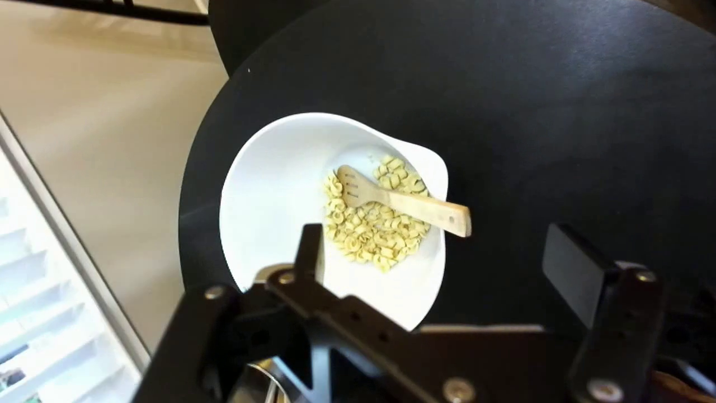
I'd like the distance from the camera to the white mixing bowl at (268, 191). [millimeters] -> ~535 millimeters
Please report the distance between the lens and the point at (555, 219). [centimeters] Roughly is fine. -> ~49 centimeters
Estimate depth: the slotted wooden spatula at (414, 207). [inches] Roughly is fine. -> ~16 inches
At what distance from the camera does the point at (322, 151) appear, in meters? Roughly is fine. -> ~0.56 meters
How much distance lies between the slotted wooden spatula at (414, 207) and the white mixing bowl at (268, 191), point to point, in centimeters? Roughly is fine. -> ~22 centimeters
